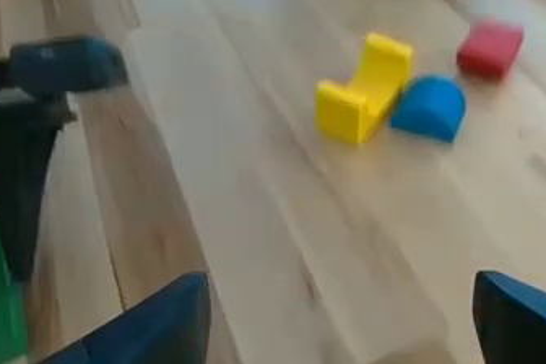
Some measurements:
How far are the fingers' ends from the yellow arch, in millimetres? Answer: It measures 223 mm.
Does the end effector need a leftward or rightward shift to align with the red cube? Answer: My answer: right.
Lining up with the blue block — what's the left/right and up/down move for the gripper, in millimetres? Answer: About 61 mm right and 4 mm up.
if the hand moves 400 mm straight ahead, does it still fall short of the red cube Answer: no
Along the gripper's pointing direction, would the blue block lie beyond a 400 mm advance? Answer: no
